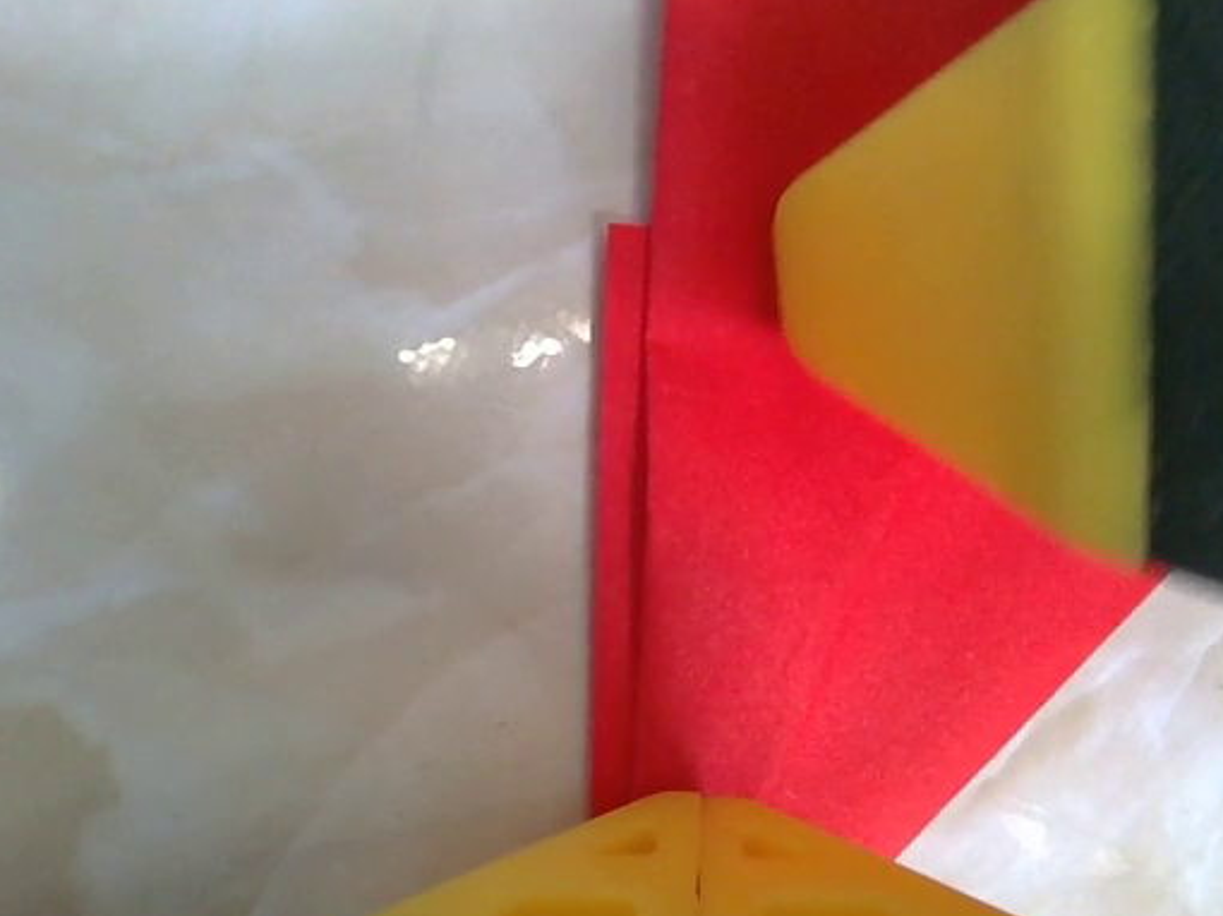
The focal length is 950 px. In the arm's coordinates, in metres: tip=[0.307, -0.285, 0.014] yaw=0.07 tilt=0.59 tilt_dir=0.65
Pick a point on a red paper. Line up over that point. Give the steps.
Red paper: at (830, 612)
Where the gripper would land: (691, 834)
Offset right in the image ≈ 0.016 m
Offset up in the image ≈ 0.022 m
Image right, in the arm's axes = (cos(yaw), sin(yaw)) = (cos(0.07), sin(0.07)) = (0.998, 0.070)
Image up, in the arm's axes = (-sin(yaw), cos(yaw)) = (-0.070, 0.998)
Move = offset right · image right + offset up · image up = 0.016 · (0.998, 0.070) + 0.022 · (-0.070, 0.998) = (0.014, 0.023) m
Goal = tip + move = (0.307, -0.285) + (0.014, 0.023) = (0.321, -0.262) m
Distance to move = √(0.014² + 0.023²) = 0.027 m
Lined up already (within 0.02 m)? 0.027 ≥ 0.02, so no
